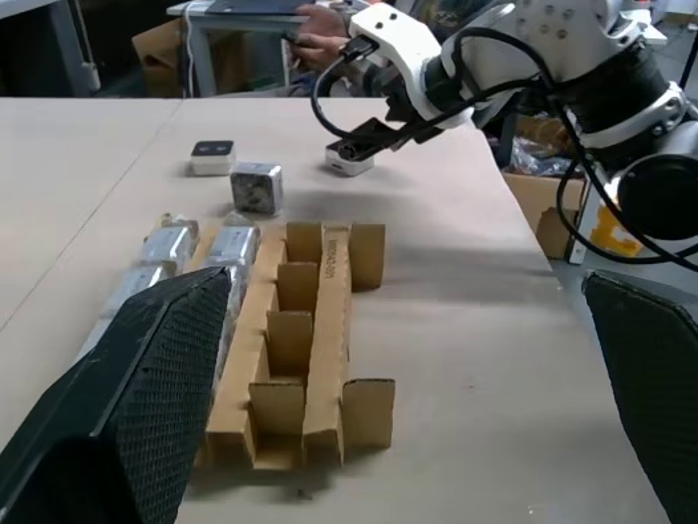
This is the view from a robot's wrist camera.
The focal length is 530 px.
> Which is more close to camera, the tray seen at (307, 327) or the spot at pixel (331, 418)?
spot at pixel (331, 418)
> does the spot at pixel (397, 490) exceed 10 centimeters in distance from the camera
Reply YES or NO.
YES
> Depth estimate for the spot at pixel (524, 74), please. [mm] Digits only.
336
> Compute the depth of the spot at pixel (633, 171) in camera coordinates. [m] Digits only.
0.325
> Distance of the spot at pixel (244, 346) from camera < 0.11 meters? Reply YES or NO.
NO
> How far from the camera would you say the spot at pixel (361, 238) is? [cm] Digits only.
36.2
